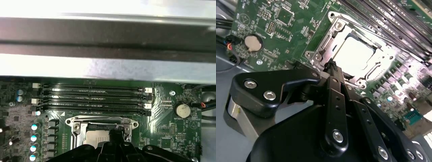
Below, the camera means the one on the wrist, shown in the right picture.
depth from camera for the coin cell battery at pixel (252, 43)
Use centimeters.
Approximately 16.6 centimeters.
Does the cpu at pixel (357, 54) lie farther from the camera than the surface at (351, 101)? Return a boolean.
True
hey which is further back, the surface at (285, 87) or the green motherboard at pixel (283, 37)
The green motherboard at pixel (283, 37).
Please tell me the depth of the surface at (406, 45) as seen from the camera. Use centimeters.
Approximately 16.6 centimeters.
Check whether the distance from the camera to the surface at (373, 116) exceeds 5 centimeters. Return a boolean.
True
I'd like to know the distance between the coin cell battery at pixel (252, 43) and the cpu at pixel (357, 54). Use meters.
Approximately 0.132 meters.
